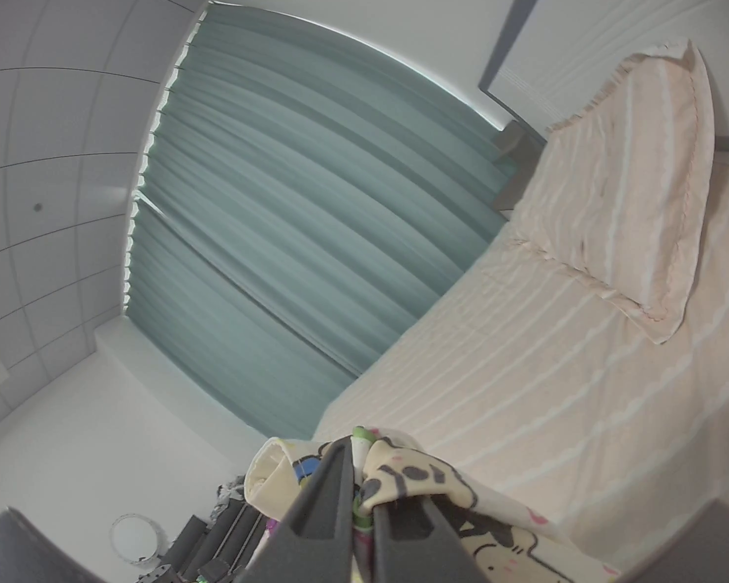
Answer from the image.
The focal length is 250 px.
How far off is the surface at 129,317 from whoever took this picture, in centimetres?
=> About 237.7 centimetres
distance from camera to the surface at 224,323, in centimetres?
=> About 196.4 centimetres
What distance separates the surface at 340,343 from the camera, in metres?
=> About 1.759 metres
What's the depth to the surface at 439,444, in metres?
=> About 0.486 metres
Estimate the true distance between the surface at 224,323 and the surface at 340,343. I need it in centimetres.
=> About 104.7 centimetres
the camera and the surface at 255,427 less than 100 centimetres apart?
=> No
